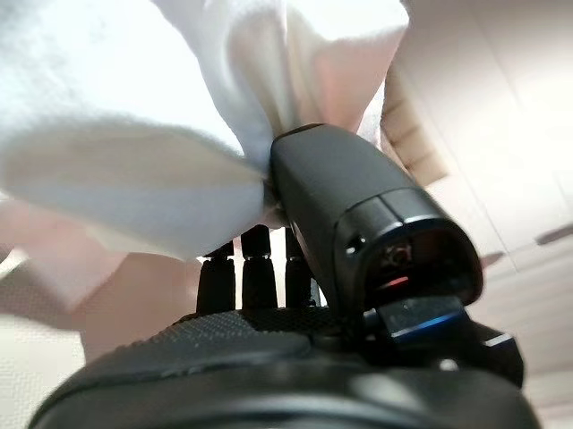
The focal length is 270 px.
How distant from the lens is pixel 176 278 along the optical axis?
0.327 meters

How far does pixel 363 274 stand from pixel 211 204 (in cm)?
5.8

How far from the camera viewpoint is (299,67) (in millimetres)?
89

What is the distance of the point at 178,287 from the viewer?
325 mm

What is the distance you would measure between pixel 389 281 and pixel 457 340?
1.5cm

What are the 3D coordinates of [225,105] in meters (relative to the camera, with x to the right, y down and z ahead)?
(-0.018, -0.034, 0.088)

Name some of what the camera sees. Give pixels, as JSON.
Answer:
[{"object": "white cloth", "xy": [170, 134]}]

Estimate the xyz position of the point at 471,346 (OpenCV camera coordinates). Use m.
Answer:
(0.034, 0.025, 0.049)

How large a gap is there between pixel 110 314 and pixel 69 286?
0.146ft

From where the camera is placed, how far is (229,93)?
0.088m

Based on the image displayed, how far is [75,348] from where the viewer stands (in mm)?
227

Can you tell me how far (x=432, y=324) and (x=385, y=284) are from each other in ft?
0.034

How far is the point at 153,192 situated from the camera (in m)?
0.087

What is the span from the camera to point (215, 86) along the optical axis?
0.289 ft

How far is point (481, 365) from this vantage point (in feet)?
0.161
